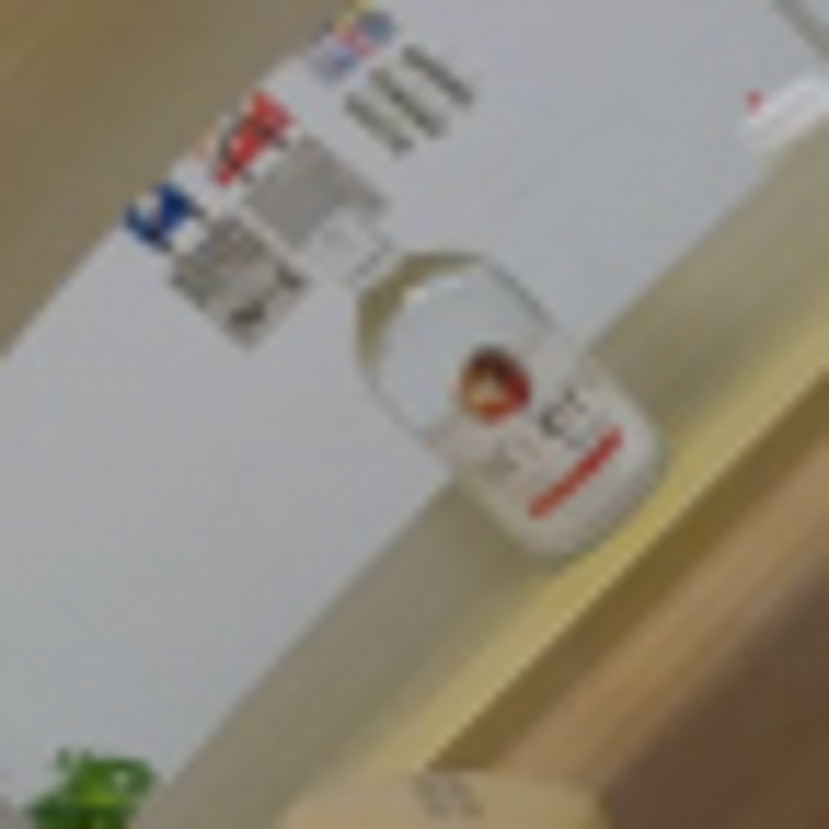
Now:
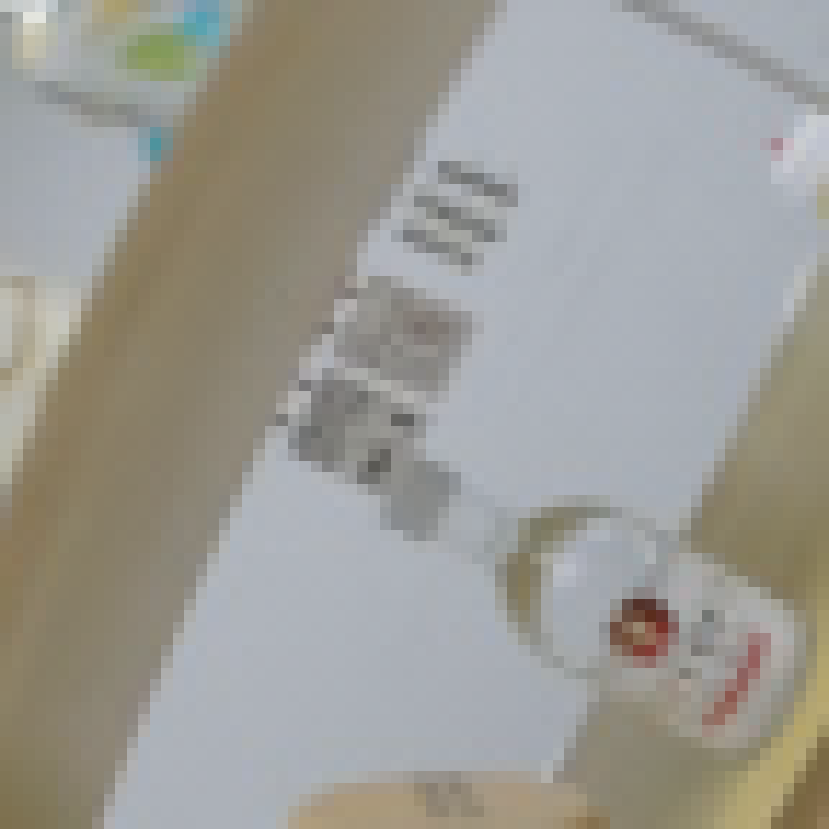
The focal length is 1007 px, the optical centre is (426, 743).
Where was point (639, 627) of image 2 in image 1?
[489, 387]
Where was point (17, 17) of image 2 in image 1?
out of view
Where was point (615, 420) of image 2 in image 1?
hidden
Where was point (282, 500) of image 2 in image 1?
[145, 324]
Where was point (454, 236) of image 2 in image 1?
[398, 119]
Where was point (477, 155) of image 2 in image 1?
[448, 50]
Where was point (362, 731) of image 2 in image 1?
[159, 571]
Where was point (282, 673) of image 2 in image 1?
[95, 494]
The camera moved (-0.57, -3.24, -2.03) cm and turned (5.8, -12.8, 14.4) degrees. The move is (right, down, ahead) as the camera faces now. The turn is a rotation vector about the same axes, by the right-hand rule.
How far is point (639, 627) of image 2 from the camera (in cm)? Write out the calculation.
In image 1: (489, 387)
Lens distortion: too large to triangulate
Depth by eye ≈ 20.6 cm
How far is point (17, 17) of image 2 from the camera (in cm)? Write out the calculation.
In image 1: out of view, so can't triangulate
Depth by eye ≈ 18.5 cm
